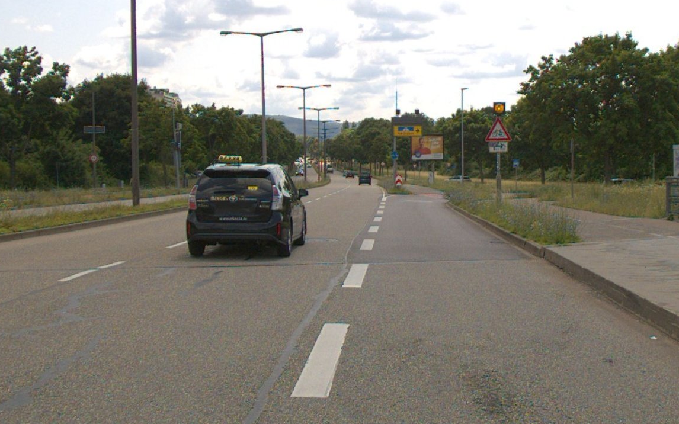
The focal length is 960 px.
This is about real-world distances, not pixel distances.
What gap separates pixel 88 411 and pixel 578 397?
319cm

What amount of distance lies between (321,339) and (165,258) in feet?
26.3

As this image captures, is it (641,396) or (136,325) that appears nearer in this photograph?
(641,396)

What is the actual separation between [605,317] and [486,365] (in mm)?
2837

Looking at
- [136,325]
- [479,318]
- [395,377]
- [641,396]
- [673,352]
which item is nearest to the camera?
[641,396]

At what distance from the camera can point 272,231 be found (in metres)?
15.2

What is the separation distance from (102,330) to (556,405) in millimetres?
4630

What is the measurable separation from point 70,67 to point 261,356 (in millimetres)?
75602

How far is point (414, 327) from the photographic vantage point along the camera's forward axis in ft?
30.8

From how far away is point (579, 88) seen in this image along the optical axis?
7206cm

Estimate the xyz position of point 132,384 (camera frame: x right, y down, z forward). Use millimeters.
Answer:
(-1431, 1140, 6768)

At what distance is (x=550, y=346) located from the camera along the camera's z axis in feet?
27.7

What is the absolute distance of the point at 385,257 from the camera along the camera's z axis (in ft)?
54.3

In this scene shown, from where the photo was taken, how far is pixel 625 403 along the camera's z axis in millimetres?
6462

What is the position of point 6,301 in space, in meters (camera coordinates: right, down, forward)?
(-3.63, 0.93, 10.70)

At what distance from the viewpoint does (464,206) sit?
38809mm

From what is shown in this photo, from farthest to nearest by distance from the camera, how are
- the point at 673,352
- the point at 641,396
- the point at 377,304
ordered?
the point at 377,304 → the point at 673,352 → the point at 641,396

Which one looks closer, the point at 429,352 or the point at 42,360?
the point at 42,360

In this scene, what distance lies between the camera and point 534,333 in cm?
905

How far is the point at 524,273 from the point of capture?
14.2 m

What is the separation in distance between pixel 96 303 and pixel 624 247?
9258 mm

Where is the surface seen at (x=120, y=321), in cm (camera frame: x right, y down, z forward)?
(-212, 101, 944)

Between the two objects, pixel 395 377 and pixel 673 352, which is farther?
pixel 673 352
